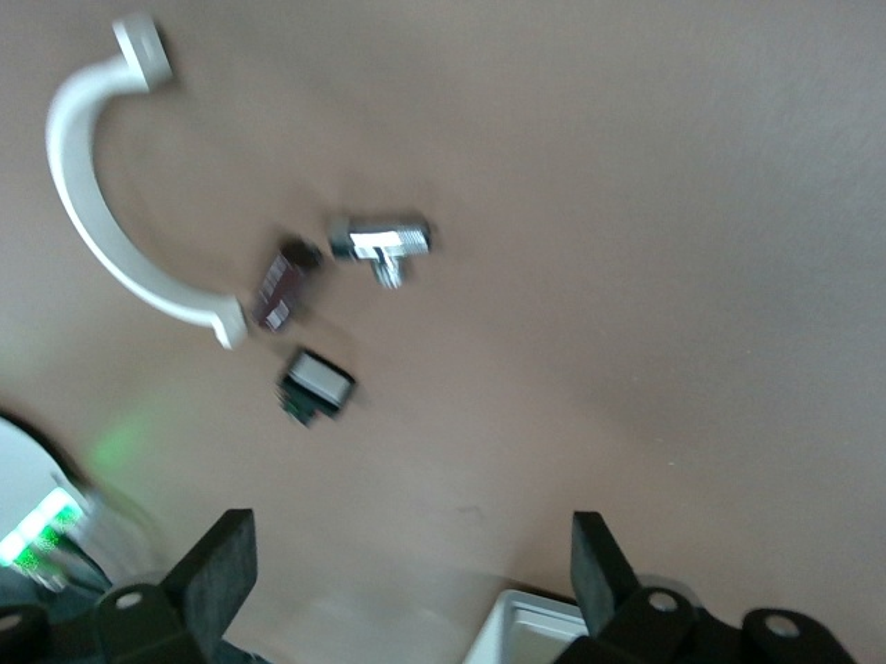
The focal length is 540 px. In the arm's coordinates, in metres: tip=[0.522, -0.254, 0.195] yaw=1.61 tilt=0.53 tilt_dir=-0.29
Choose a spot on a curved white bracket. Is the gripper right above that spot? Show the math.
Curved white bracket: at (140, 69)
Where the gripper would land: (487, 260)
Error right in the picture ≈ -0.182 m
Error up in the picture ≈ 0.109 m
Picture right, in the arm's axes = (cos(yaw), sin(yaw)) = (cos(1.61), sin(1.61)) = (-0.039, 0.999)
Picture up, in the arm's axes = (-sin(yaw), cos(yaw)) = (-0.999, -0.039)
Move = error right · picture right + error up · picture up = -0.182 · (-0.039, 0.999) + 0.109 · (-0.999, -0.039) = (-0.102, -0.186) m
Target = tip + move = (0.522, -0.254) + (-0.102, -0.186) = (0.420, -0.440) m
Distance to move = √((-0.102)² + (-0.186)²) = 0.212 m
Lined up (within 0.02 m)? 0.212 ≥ 0.02, so no
